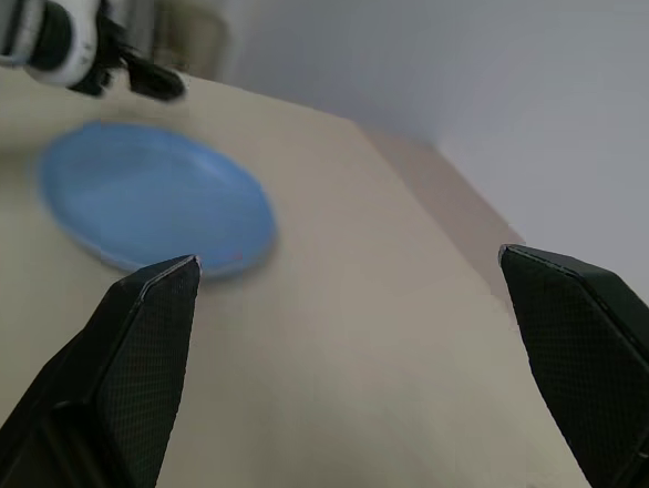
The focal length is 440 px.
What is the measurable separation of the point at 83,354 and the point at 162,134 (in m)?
0.389

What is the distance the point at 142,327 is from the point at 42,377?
0.015 m

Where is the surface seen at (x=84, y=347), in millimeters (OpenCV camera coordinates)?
(-34, 15, 61)

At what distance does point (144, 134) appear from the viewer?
40.2 cm

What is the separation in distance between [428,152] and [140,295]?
80.5 cm

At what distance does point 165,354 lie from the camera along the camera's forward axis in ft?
0.256

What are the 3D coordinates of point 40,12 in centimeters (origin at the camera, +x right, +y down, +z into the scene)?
(-18.2, -14.8, 26.8)

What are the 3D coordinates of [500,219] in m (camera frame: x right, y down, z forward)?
(0.291, -0.042, 0.735)

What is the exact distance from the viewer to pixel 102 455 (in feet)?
0.194

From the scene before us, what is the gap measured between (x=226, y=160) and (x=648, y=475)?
1.347 ft

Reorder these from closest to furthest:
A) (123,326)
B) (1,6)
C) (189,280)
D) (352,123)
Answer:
(123,326)
(189,280)
(1,6)
(352,123)

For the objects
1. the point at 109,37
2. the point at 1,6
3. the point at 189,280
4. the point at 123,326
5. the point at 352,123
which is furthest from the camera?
the point at 352,123

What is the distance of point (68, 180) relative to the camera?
12.88 inches

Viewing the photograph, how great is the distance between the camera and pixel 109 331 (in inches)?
2.50

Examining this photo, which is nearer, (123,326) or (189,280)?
(123,326)

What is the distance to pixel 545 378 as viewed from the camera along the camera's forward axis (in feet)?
0.279

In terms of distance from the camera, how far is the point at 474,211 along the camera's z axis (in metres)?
0.716

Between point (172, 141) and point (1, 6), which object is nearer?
point (1, 6)

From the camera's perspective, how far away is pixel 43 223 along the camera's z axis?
29.9 cm

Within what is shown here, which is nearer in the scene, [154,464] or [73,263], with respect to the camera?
[154,464]

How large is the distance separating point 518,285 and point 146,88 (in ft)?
1.334

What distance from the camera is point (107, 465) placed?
2.37 inches

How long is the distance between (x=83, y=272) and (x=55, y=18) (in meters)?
0.171
